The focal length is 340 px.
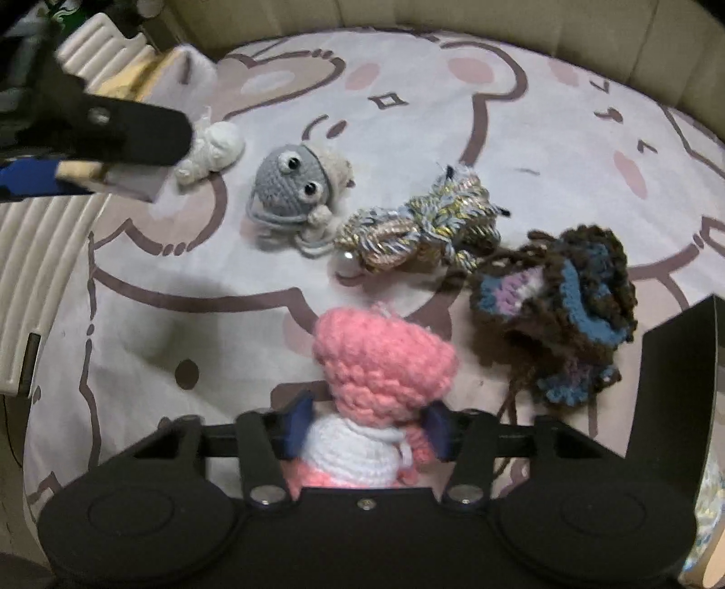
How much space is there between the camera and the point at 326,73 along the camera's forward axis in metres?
0.277

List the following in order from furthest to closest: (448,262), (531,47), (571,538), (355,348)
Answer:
(531,47) > (448,262) > (355,348) > (571,538)

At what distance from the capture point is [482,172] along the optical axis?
212mm

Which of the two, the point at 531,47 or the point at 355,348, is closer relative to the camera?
the point at 355,348

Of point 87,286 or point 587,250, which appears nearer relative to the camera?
point 587,250

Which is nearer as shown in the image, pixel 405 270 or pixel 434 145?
pixel 405 270

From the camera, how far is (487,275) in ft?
0.544

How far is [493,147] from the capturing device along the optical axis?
21.7 centimetres

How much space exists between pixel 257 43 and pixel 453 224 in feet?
1.349

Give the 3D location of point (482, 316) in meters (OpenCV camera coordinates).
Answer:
(0.054, 0.001, 0.153)

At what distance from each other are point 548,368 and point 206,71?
19.6cm

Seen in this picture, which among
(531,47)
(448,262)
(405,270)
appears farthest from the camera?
(531,47)

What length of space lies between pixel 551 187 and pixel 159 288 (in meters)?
0.302

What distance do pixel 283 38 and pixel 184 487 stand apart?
1.586 ft

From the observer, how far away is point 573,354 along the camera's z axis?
135 mm

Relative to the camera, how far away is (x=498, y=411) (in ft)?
0.536

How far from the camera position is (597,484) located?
0.050m

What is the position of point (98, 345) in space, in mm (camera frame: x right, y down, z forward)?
(-236, 27, 222)

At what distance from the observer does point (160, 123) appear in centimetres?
6.9

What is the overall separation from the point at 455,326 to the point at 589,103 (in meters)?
0.261

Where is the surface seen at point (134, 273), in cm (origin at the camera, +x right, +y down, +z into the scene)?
(-20.3, -3.5, 23.9)

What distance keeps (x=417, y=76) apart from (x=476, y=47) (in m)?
0.086

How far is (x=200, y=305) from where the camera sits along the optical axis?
0.697 feet
